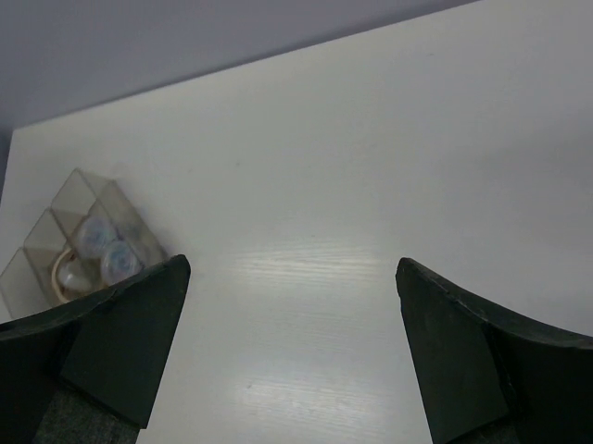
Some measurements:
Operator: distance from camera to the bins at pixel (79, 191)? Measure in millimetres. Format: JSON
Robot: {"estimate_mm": 552}
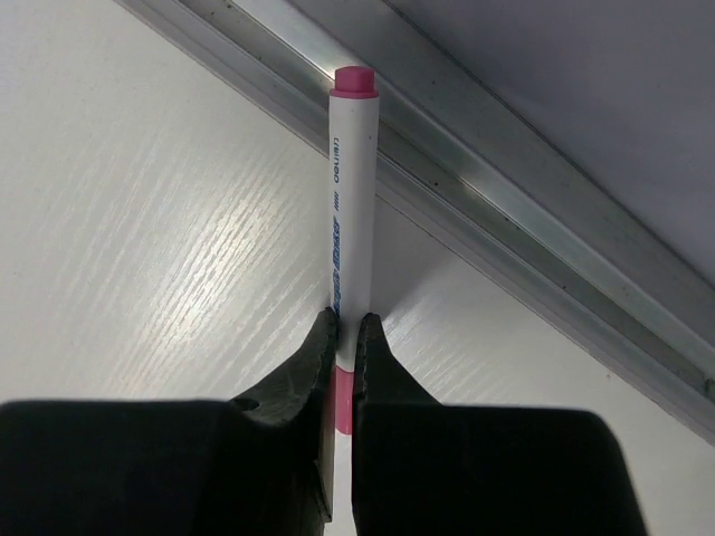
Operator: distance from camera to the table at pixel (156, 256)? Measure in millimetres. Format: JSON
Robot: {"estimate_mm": 133}
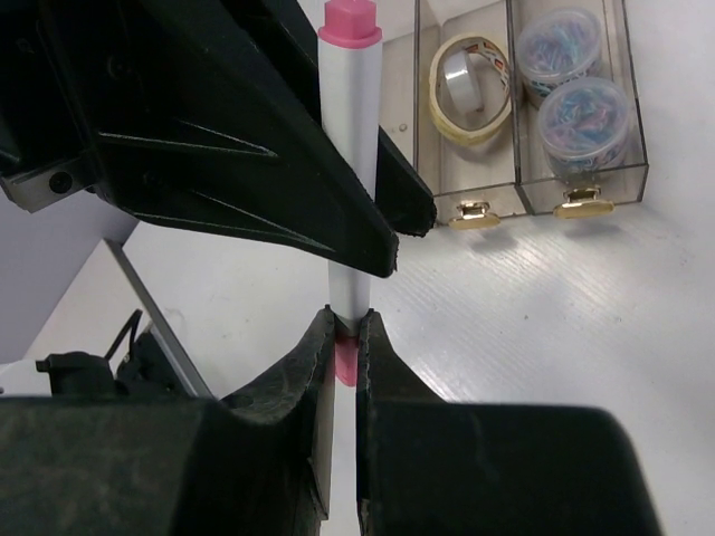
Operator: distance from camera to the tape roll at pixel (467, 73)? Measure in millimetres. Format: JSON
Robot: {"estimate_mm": 369}
